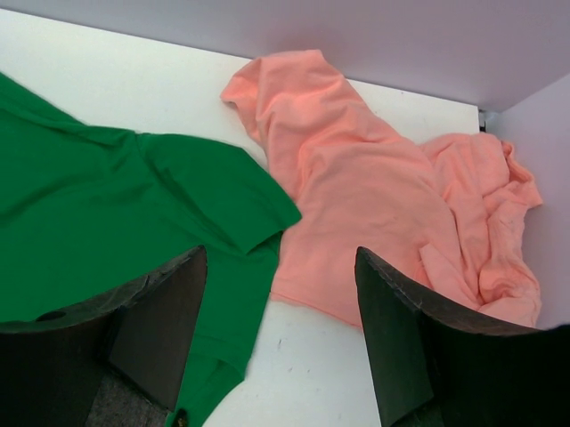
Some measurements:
From this vantage point, how far off is the pink cloth at x=356, y=178?

The pink cloth at x=356, y=178 sits about 0.401 m away.

What distance is the spot at x=79, y=366 from the camera at?

0.062 m.

Order the green sleeve at x=223, y=196 and the spot at x=408, y=405 by distance to the camera: which is closest?

The closer one is the spot at x=408, y=405.

The green sleeve at x=223, y=196 is how far from the pink cloth at x=356, y=178?

About 0.151 m.

What's the range from the camera to the spot at x=190, y=334?

0.126 m from the camera.

